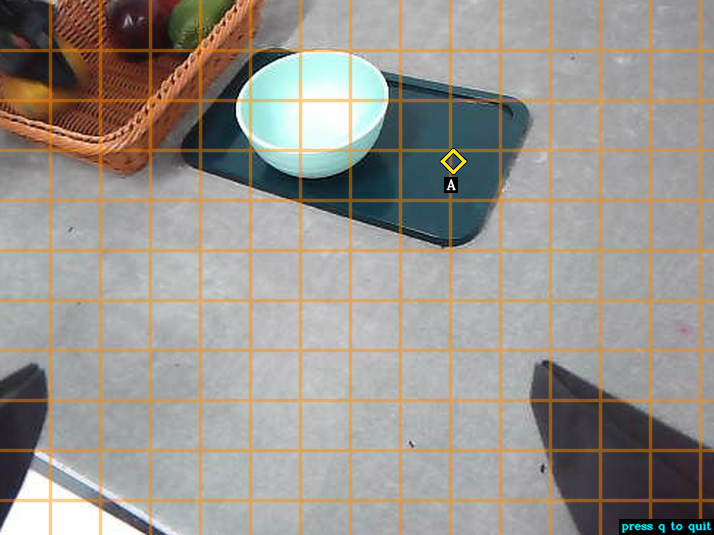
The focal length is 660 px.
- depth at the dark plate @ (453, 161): 533 mm
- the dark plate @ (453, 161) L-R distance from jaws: Right by 133 mm
